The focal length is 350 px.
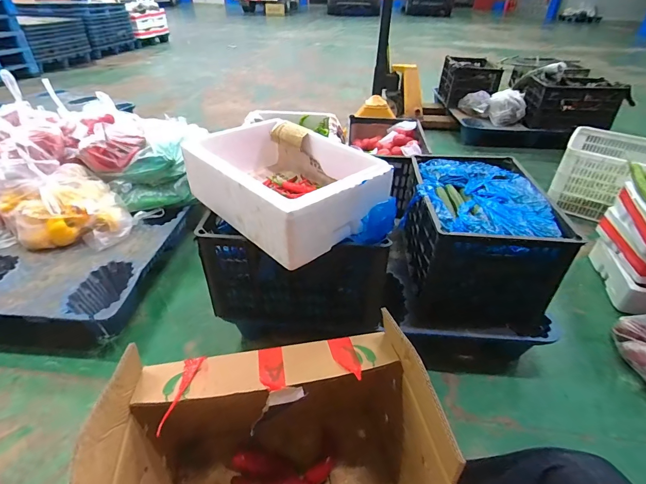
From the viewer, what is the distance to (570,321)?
46.51 inches

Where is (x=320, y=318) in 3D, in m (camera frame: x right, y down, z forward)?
(-0.007, 0.221, 1.012)

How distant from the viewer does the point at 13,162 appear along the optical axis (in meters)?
1.183

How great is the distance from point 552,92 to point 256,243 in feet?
8.041

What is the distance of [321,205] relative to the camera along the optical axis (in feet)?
2.246

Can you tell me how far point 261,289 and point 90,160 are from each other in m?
0.911

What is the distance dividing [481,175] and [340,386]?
77.2cm

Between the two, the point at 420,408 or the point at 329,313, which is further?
the point at 329,313

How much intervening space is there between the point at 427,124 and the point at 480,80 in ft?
1.484

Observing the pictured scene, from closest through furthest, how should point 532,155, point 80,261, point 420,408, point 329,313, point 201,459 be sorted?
point 420,408, point 201,459, point 329,313, point 80,261, point 532,155

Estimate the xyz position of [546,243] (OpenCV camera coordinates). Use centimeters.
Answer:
(53.4, 0.4, 83.7)

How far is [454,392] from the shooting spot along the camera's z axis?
97.2 centimetres

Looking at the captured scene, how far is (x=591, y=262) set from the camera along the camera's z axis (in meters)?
1.427

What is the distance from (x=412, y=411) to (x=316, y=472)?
31.2 centimetres

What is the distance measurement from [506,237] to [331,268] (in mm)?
424

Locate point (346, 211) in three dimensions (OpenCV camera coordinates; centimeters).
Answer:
(5.2, -6.7, 76.4)

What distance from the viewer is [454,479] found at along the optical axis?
515 mm

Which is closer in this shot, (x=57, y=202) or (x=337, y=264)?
(x=337, y=264)

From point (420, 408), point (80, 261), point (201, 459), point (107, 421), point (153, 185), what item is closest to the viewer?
point (107, 421)

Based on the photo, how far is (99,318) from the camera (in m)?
0.975

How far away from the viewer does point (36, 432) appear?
0.888 m

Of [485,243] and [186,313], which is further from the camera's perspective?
[186,313]

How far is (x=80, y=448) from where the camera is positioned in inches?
19.32
